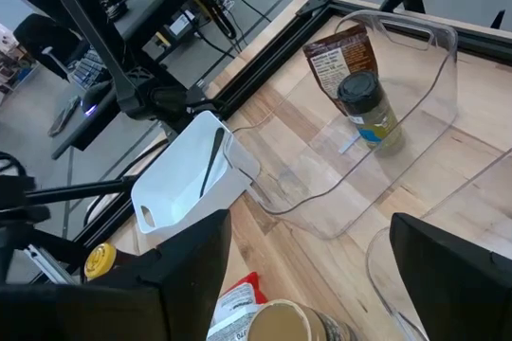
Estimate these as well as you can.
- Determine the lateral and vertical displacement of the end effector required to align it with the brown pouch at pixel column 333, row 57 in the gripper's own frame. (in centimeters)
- 5 cm to the right and 5 cm up
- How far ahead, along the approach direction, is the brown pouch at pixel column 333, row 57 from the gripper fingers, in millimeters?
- About 300 mm
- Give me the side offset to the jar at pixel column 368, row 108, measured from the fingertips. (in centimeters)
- 8 cm to the right
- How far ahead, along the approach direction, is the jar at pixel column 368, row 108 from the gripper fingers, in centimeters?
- About 23 cm
